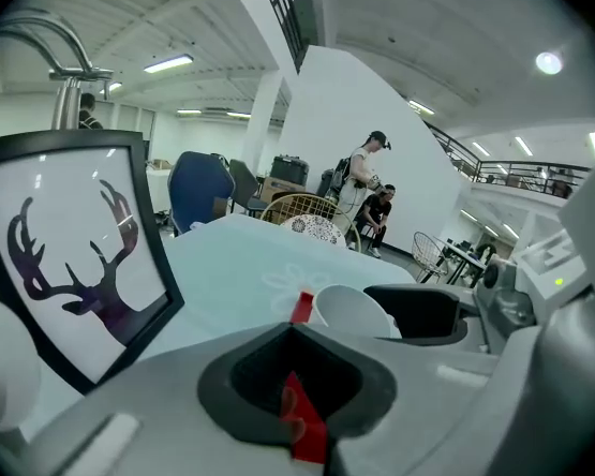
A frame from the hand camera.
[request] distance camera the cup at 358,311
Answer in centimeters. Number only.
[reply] 14.8
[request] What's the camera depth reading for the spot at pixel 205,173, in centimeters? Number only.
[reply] 87.2
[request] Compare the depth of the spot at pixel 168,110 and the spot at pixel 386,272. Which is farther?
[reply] spot at pixel 168,110
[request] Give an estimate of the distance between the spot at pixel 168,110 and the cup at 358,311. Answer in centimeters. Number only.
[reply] 647.1
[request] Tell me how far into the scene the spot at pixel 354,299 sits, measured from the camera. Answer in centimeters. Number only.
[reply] 15.1
